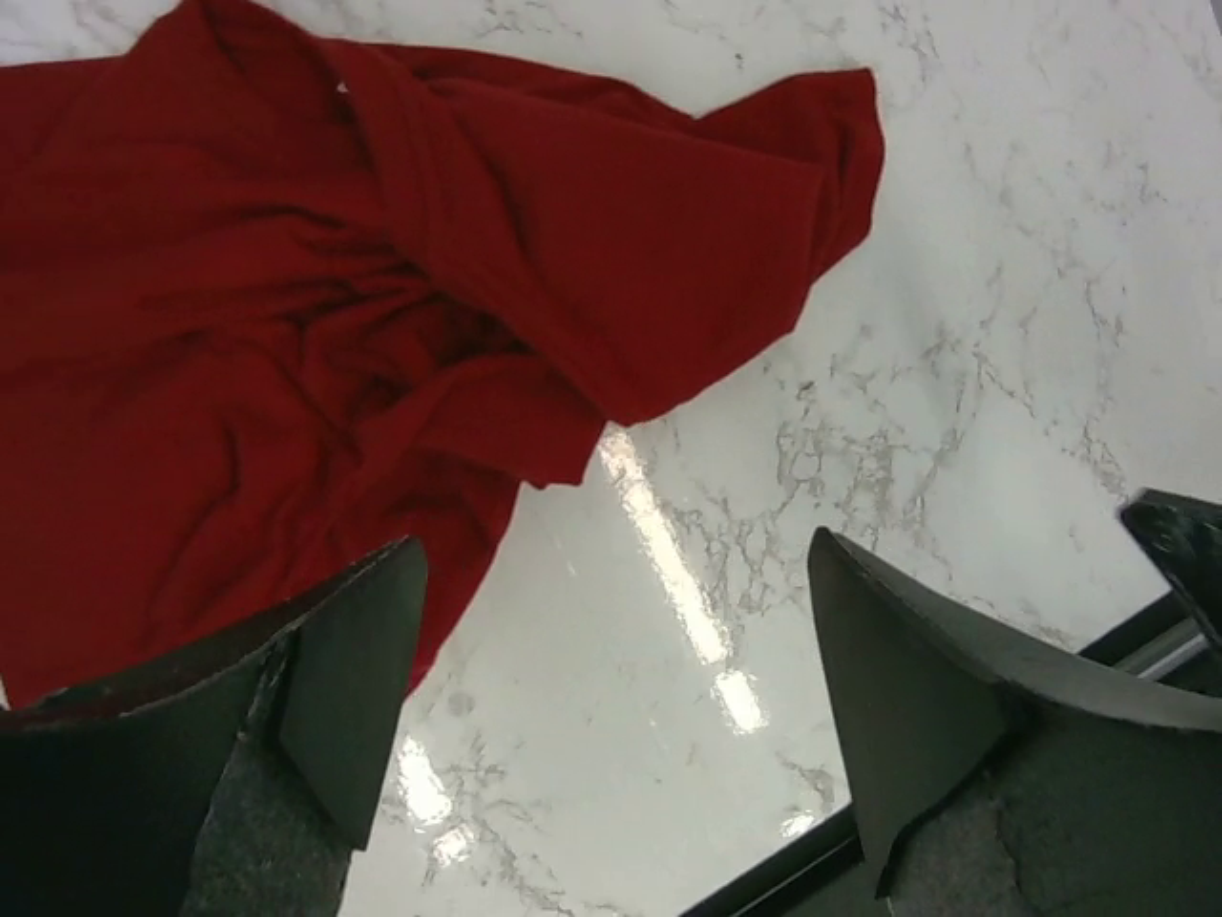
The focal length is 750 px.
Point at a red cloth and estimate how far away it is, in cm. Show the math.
Pixel: (337, 291)
Endpoints: (441, 50), (441, 642)
Span in pixels = 642 − 50 = 592 px
Physical span ≈ 28.2 cm
Depth = focal length × physical span / span in pixels = 750 × 28.2 / 592 = 35.7 cm
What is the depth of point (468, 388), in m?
0.327
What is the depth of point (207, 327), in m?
0.324
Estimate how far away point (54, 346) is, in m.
0.303
